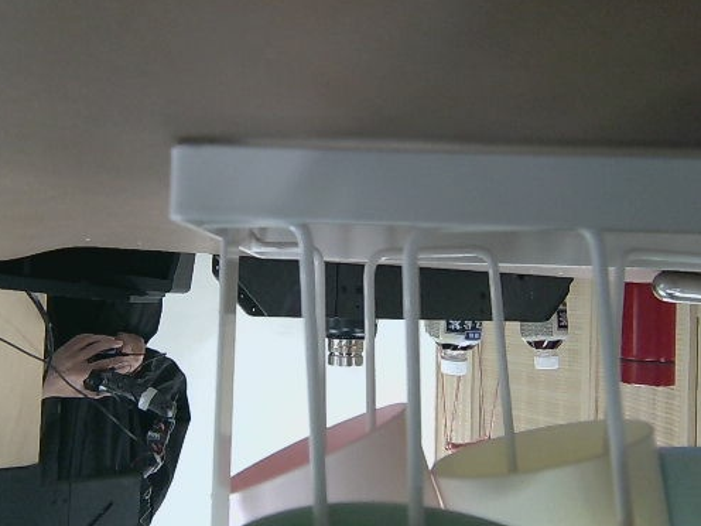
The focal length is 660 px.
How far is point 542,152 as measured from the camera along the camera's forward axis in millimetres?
123

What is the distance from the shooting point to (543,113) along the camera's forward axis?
10.1 cm

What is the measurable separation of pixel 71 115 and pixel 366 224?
54 mm

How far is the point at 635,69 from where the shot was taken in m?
0.081

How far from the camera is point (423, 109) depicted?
0.331ft

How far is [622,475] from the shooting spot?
0.491ft

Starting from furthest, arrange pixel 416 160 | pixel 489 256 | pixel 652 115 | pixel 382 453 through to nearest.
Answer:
1. pixel 489 256
2. pixel 382 453
3. pixel 416 160
4. pixel 652 115

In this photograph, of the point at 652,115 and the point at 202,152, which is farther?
the point at 202,152

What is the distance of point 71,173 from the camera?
162 mm

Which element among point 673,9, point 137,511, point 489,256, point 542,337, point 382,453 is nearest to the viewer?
point 673,9

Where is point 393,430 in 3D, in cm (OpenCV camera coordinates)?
(1.4, 5.3, 20.8)

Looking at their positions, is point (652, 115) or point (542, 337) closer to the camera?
point (652, 115)

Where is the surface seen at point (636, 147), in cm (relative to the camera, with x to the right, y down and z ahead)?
(5.2, -2.1, 12.1)

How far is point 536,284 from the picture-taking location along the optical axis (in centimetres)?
66.6

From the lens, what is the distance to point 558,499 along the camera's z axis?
193 millimetres

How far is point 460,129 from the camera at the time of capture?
0.112 meters

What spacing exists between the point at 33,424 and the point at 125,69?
1.018 metres

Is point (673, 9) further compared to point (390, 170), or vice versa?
point (390, 170)

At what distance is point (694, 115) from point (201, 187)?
0.082 metres

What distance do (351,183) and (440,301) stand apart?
19.24 inches

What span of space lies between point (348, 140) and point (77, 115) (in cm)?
4.7

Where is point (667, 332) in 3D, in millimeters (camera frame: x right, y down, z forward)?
(362, 80, 762)
